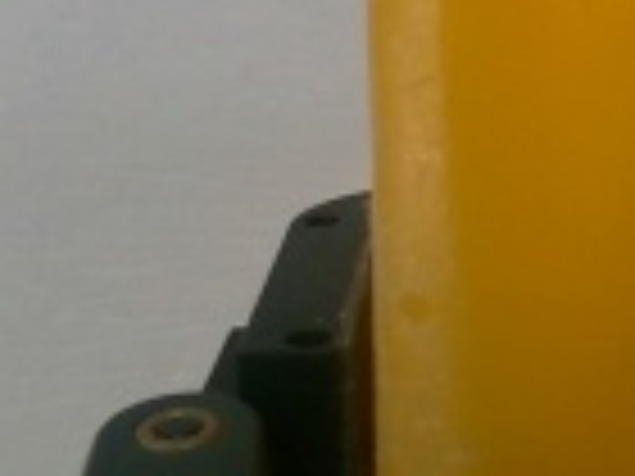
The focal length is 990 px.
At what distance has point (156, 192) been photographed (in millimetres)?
141

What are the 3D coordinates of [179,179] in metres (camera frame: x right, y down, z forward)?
(-0.018, -0.008, 0.141)

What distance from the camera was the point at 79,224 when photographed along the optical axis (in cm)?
14.1

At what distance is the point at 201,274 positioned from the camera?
138 mm

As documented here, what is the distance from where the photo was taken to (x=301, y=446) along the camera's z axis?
82 millimetres

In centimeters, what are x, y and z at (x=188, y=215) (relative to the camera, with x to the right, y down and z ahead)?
(-1.7, -0.3, 14.0)

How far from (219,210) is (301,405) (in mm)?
61

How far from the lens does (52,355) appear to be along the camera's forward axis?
0.14 metres

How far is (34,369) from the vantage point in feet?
0.45

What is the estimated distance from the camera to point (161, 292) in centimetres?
13.8

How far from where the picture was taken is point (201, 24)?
147 mm

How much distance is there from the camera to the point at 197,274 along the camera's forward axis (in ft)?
0.45

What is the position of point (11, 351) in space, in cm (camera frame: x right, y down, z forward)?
(-4.0, 1.5, 13.8)
